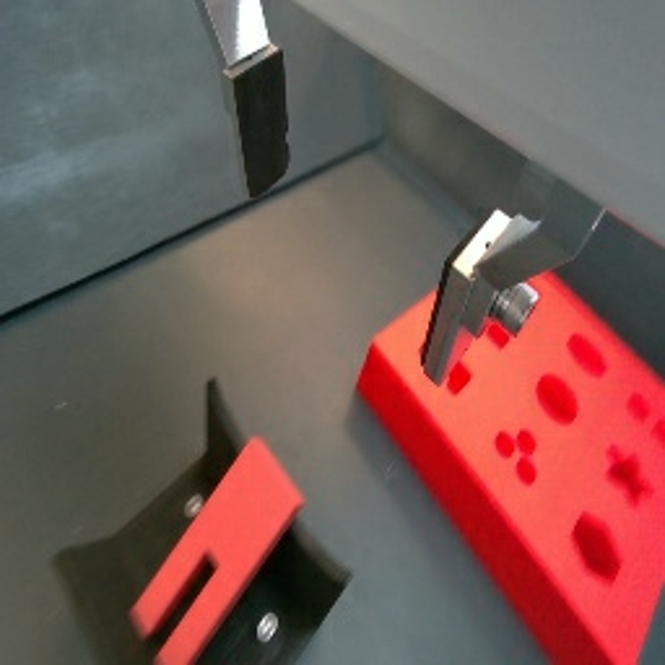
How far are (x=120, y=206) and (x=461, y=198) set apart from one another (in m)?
0.421

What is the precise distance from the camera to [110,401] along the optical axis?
1.010 feet

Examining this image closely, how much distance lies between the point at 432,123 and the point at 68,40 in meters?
0.422

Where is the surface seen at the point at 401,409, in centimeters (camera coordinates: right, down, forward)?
(6.2, 4.7, 32.9)

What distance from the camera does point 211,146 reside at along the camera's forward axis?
425mm

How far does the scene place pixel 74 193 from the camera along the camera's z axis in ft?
1.134

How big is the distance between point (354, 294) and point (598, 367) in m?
0.242

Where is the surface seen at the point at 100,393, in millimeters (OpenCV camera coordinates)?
(-173, 35, 309)

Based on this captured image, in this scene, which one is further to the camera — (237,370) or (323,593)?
(237,370)

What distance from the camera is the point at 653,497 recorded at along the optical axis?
12.39 inches

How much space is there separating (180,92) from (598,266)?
0.484 metres

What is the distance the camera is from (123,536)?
258mm

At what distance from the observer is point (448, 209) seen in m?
0.547

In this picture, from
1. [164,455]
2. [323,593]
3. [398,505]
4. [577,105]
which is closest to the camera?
[577,105]

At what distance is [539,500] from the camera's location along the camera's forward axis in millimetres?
290

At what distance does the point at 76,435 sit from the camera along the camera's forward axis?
0.950ft

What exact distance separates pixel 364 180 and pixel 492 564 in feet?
1.222

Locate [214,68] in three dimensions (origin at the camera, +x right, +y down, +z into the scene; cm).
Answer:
(-11.7, -21.0, 42.7)

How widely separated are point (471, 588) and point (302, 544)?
15.0cm

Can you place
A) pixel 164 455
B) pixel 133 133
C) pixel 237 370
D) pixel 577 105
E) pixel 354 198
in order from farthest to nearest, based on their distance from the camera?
pixel 354 198, pixel 133 133, pixel 237 370, pixel 164 455, pixel 577 105

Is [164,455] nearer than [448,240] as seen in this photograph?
Yes

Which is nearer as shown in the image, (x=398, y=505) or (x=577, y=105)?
(x=577, y=105)

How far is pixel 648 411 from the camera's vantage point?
36.3cm
